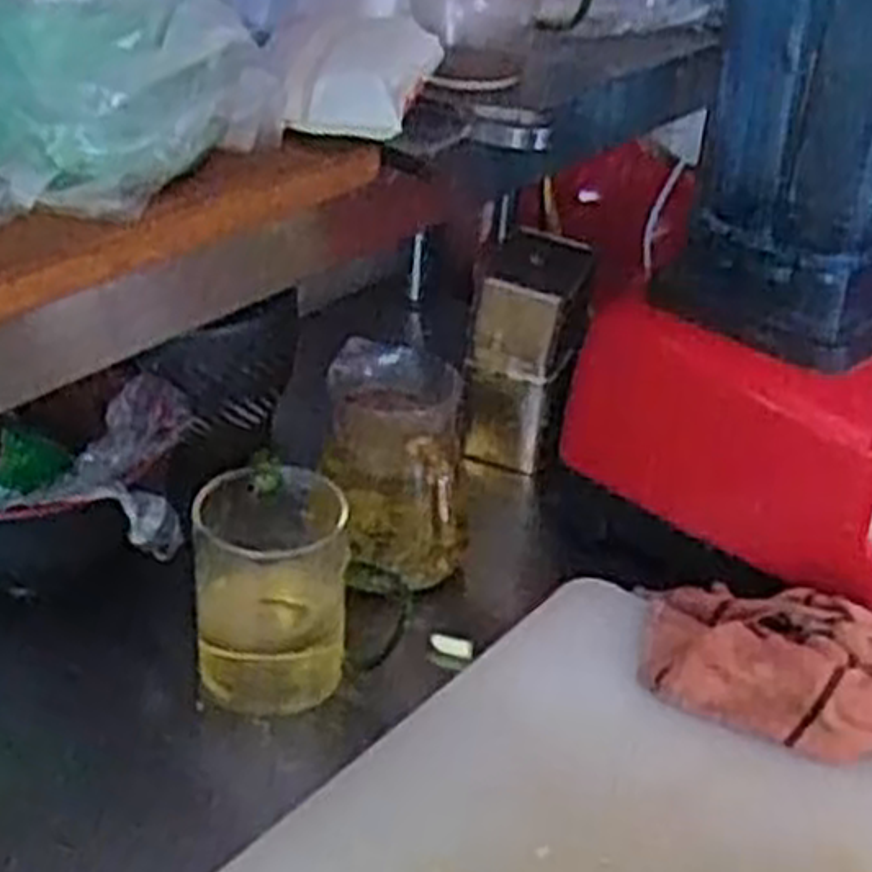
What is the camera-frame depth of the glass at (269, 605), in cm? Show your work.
Edge pixels: (264, 464), (273, 718)
True size parallel to the image plane ≈ 13.8 cm
Apparent size = √((273 - 264)² + (718 - 464)²) = 254 px
Focal length ≈ 1300 px
Depth = focal length × true size / apparent size = 1300 × 13.8 / 254 = 70.6 cm
